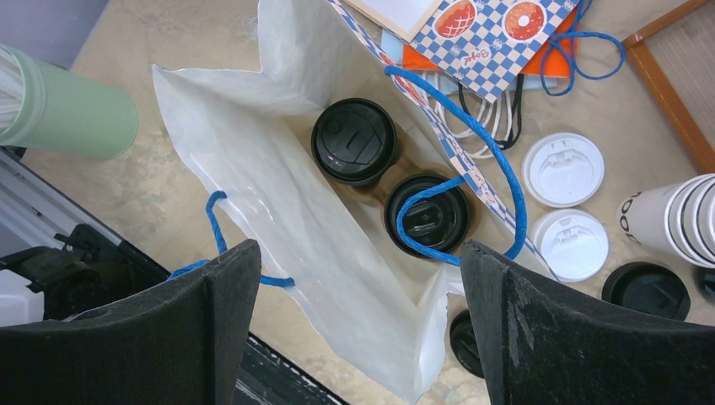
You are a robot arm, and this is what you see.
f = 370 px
which direction does the bag at (239, 114) need to be dragged to reach the glossy black plastic lid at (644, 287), right or left? Answer: right
Relative to where the glossy black plastic lid is in the frame, is the bag at (239, 114) up or down? Answer: up
